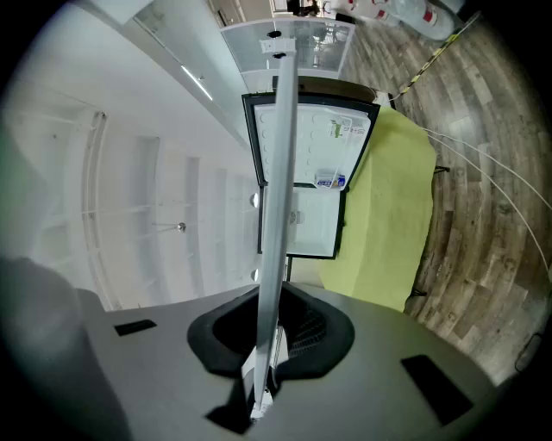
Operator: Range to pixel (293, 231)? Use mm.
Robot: 910
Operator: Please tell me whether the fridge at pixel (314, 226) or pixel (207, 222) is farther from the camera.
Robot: pixel (207, 222)
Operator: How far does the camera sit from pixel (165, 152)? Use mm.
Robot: 1898
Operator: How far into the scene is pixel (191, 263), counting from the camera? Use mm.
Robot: 2865
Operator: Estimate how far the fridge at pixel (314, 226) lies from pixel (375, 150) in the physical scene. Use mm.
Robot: 593
